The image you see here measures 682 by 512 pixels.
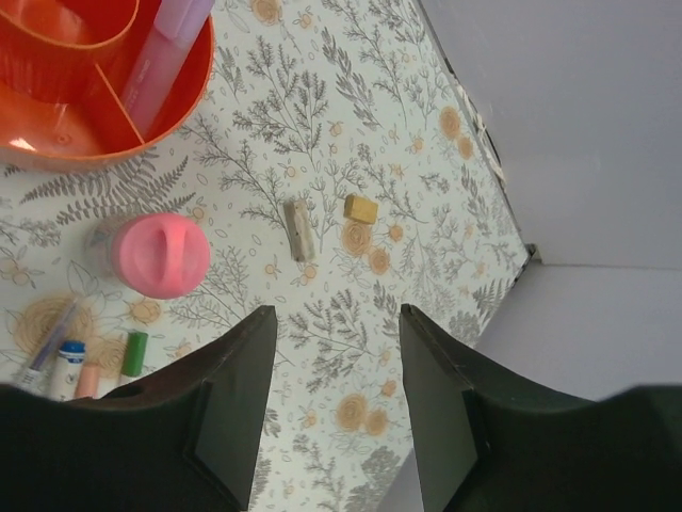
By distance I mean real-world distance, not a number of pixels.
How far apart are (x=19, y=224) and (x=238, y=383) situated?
248mm

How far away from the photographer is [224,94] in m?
0.337

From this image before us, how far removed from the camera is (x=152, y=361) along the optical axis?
1.027ft

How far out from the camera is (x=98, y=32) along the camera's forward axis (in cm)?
23.9

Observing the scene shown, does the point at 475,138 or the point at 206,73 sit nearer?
the point at 206,73

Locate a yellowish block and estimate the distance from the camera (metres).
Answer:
(360, 209), 0.413 metres

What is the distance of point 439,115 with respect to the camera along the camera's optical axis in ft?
1.629

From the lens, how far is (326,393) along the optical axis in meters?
0.414

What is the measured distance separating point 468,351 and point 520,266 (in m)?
0.572

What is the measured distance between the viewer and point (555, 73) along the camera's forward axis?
0.469 metres

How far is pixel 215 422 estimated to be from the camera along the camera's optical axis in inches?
3.13

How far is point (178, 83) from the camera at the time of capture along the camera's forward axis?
0.246 m

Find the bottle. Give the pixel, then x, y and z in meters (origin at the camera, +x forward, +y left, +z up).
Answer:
[160,254], at (0.191, 0.083, 0.003)

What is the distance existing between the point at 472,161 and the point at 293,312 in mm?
315

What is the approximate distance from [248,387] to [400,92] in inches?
16.55

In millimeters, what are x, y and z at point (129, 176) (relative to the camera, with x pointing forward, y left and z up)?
(298, 152, 60)

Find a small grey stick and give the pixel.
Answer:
[301,229]

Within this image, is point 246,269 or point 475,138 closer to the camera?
point 246,269

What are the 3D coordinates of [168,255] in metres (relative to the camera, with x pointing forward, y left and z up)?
(0.188, 0.078, 0.002)

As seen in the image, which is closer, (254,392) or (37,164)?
(254,392)
